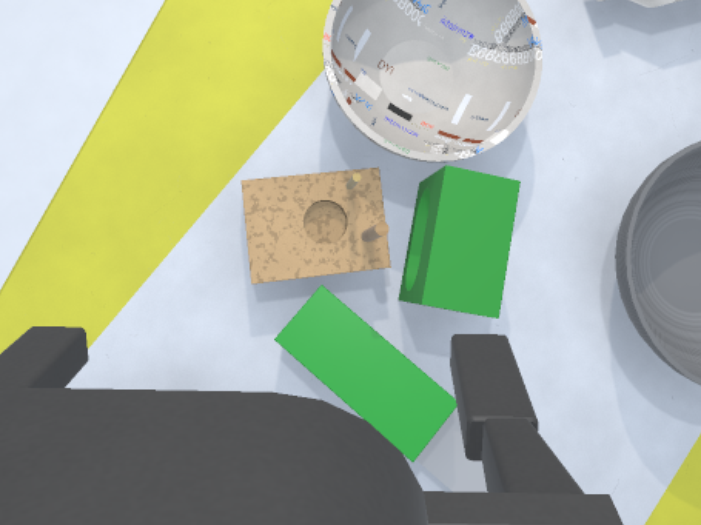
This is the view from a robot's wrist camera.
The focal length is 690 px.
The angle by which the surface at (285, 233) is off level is 0 degrees.
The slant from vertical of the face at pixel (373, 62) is 55 degrees.
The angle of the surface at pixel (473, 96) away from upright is 49 degrees.
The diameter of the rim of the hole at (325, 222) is 3 cm.
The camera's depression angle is 84 degrees.
